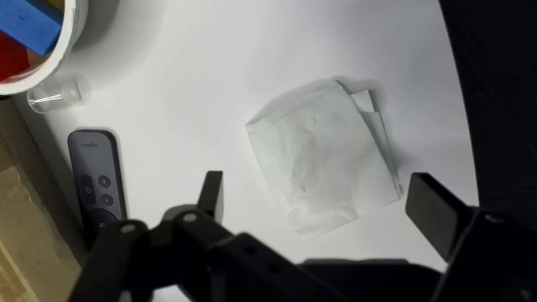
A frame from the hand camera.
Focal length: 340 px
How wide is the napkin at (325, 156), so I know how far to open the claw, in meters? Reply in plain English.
Width-wise, the napkin at (325, 156) comes in at 0.105m.
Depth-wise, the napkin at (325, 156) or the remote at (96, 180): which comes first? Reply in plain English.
Comparing the napkin at (325, 156) with the remote at (96, 180), the nearer to the camera is the napkin.
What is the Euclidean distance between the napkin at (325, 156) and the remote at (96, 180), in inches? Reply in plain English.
As the crow flies, the napkin at (325, 156) to the remote at (96, 180) is 8.7in.
